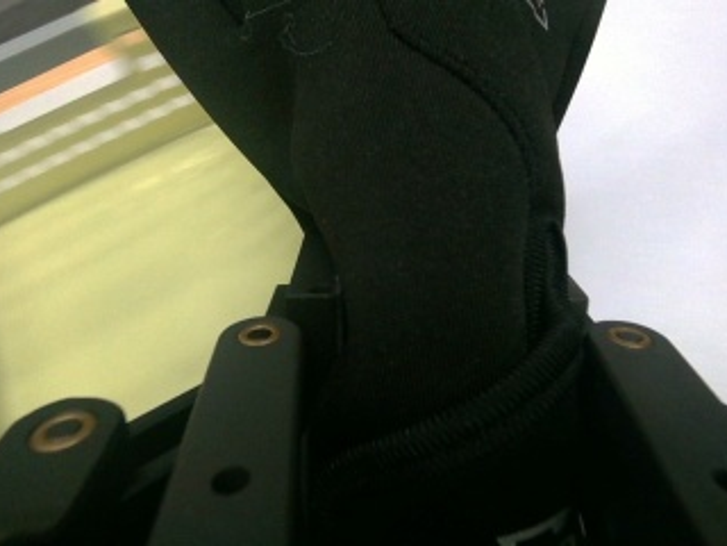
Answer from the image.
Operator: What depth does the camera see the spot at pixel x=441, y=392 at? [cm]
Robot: approx. 7.7 cm
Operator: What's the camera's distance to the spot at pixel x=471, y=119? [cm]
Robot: approx. 7.8 cm
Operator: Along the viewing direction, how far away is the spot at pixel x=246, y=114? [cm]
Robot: approx. 9.5 cm
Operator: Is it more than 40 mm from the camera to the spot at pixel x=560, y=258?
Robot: yes
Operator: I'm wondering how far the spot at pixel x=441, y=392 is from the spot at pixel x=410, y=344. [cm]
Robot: approx. 0.9 cm
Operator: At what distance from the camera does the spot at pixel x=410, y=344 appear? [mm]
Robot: approx. 78 mm
